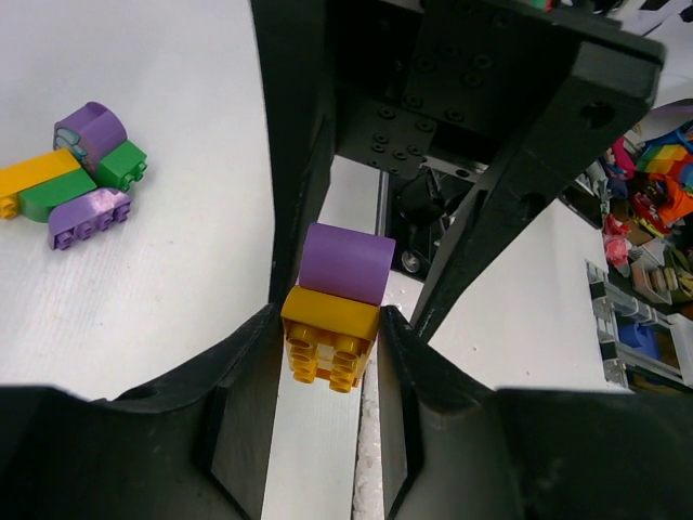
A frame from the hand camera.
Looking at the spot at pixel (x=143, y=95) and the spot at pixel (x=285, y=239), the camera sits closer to the spot at pixel (x=285, y=239).
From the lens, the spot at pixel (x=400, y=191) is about 55.5 cm away.
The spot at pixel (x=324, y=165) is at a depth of 15.6 cm.
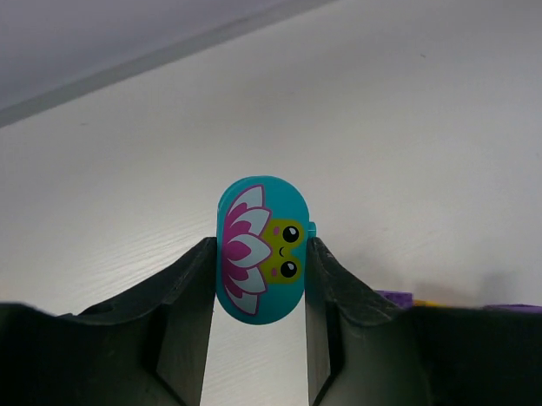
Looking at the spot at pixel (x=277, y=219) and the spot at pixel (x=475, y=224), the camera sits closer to the spot at pixel (x=277, y=219).
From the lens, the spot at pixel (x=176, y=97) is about 37.7 cm away.
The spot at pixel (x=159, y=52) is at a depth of 39.6 cm.
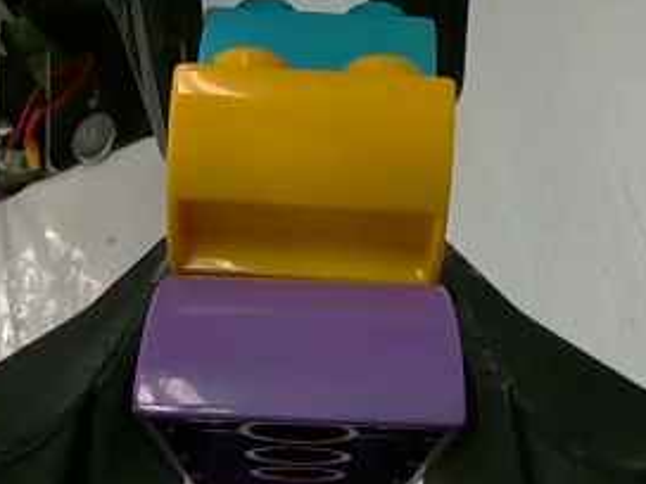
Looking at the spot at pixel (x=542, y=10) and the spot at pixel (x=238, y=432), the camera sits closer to the spot at pixel (x=238, y=432).
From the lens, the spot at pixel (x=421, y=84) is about 10.4 cm away.
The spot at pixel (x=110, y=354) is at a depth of 9.7 cm.
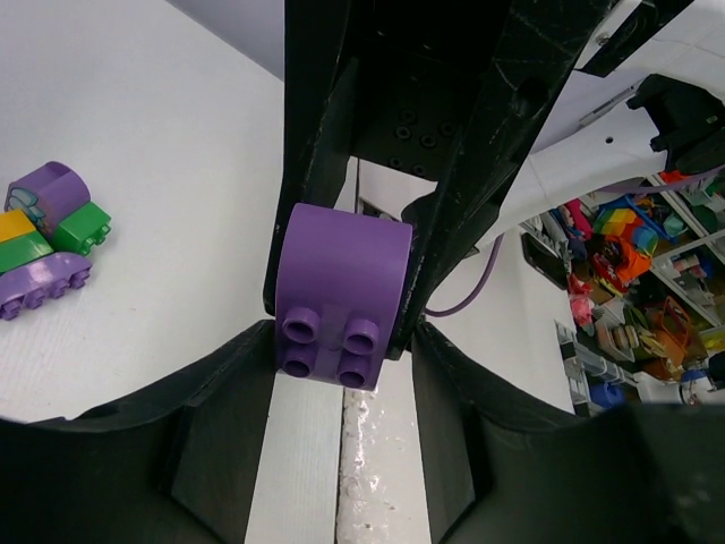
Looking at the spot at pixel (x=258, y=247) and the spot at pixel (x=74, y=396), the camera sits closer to the spot at pixel (x=74, y=396).
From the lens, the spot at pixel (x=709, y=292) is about 361.8 cm away.
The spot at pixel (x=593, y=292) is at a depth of 304.4 cm.
